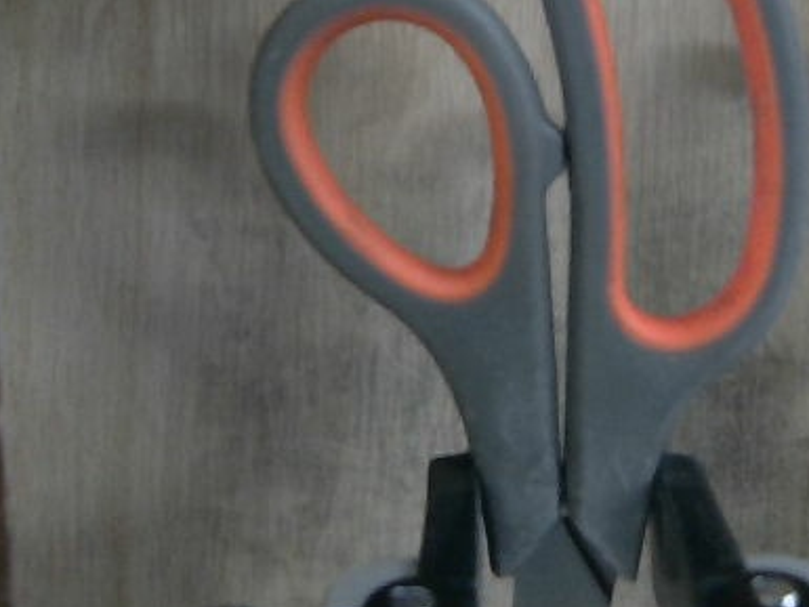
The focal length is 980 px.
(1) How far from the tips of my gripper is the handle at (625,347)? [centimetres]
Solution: The handle at (625,347) is 3.7 cm away.
